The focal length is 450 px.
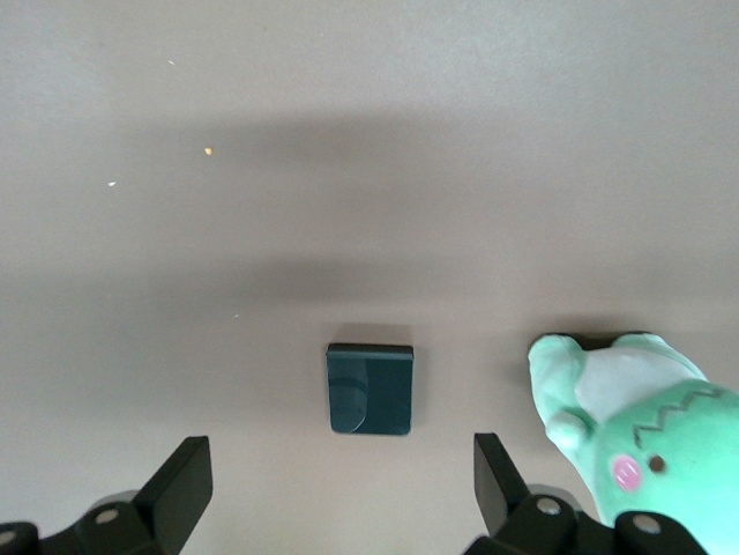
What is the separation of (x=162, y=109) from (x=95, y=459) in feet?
1.200

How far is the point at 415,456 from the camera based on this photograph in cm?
42.1

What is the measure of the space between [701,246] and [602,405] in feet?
0.505

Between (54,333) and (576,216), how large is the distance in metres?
0.453

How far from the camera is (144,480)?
46.3 cm

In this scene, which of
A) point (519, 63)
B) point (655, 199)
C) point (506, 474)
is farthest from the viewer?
point (655, 199)

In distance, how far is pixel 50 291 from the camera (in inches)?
15.14

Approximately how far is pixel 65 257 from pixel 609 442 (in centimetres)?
41.9

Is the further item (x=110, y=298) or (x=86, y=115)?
(x=110, y=298)

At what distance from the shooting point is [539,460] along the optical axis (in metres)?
0.410

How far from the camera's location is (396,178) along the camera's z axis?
12.69 inches

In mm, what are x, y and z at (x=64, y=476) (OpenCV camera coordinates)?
(-329, 211, 473)

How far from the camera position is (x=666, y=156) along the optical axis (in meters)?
0.300

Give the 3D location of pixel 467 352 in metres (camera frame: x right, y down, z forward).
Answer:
(0.079, 0.061, 0.373)

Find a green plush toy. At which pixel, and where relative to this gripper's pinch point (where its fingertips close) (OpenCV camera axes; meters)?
(647, 444), offset (0.147, 0.022, 0.056)

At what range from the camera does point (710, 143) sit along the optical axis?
295 mm

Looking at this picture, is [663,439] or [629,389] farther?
[629,389]

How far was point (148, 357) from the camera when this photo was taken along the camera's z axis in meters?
0.402
